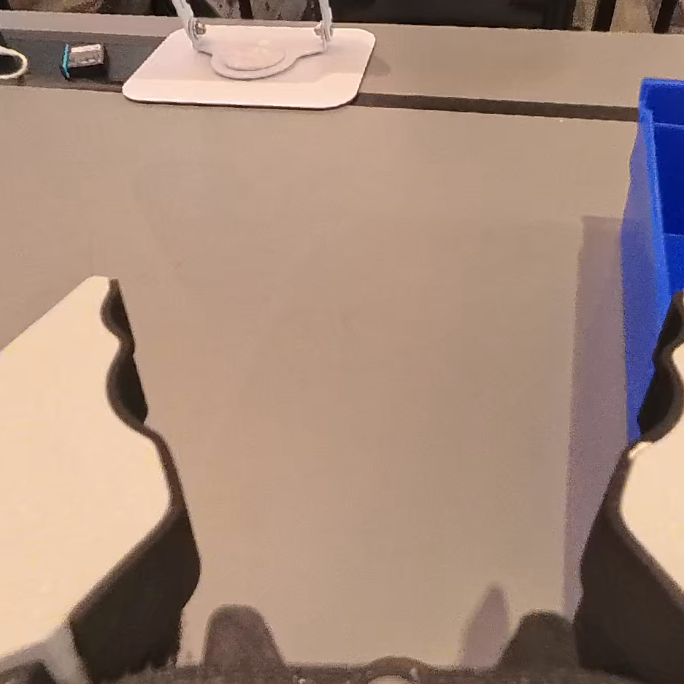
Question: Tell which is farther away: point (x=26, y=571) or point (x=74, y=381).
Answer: Point (x=74, y=381).

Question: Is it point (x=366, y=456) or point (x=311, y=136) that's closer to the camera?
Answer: Point (x=366, y=456).

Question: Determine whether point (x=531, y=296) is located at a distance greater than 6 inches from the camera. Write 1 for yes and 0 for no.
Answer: 1

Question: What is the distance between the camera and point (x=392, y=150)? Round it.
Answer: 19 inches.

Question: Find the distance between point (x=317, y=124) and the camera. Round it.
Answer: 20 inches.

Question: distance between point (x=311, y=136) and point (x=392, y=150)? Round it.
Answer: 3 inches.

